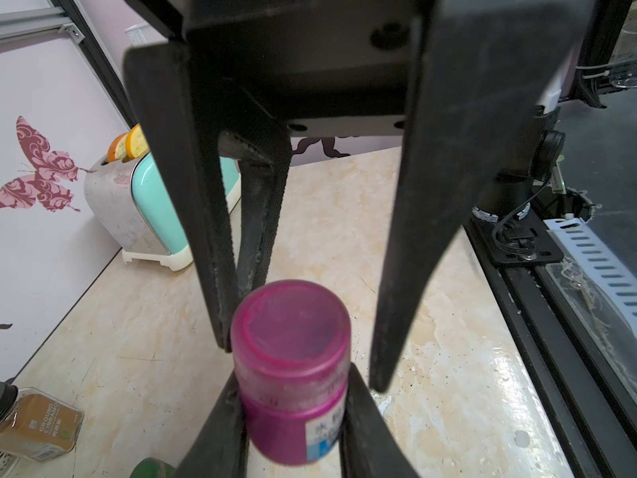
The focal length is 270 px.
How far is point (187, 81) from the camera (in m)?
0.063
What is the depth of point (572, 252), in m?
0.323
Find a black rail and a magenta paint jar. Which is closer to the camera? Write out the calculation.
Black rail: at (566, 314), depth ≈ 28.1 cm
Magenta paint jar: at (290, 418), depth ≈ 6.6 cm
Compare the depths: 6.6 < 28.1
Closer: magenta paint jar
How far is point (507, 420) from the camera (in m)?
0.233
